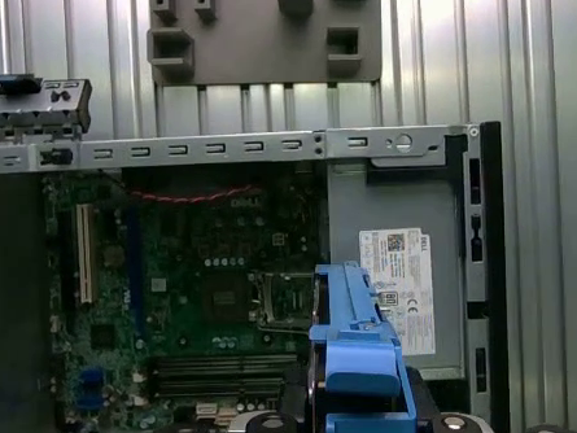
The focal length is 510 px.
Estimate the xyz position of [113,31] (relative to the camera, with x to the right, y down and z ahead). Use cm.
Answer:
(-16.1, -17.1, 47.3)

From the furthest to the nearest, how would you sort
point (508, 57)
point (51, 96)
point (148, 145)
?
point (508, 57), point (51, 96), point (148, 145)

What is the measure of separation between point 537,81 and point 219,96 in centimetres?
29.1

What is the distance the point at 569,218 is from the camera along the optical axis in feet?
1.50

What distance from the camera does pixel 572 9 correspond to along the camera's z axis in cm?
44.3

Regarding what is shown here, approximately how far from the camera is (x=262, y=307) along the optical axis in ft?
1.50

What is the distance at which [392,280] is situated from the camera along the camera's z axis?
311 millimetres

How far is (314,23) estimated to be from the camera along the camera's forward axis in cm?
45.2

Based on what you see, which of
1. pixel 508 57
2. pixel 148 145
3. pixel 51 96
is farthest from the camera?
pixel 508 57

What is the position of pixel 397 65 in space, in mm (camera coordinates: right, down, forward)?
(100, -138, 457)

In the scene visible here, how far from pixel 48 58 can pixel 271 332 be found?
32.4cm

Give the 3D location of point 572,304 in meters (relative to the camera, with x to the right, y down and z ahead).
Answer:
(0.263, 0.081, 0.461)

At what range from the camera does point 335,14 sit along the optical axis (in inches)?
17.76

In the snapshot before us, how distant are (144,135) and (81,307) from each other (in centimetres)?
16.4

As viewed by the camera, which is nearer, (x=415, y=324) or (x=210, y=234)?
(x=415, y=324)

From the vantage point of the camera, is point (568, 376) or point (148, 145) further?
point (568, 376)

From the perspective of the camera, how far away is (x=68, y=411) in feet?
1.57

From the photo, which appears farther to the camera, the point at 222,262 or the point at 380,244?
the point at 222,262

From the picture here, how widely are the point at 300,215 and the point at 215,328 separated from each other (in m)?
0.12

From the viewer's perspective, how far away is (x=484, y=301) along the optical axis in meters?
0.30

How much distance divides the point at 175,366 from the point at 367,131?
290mm

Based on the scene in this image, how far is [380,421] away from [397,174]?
0.20 m

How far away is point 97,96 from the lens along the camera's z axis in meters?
0.48
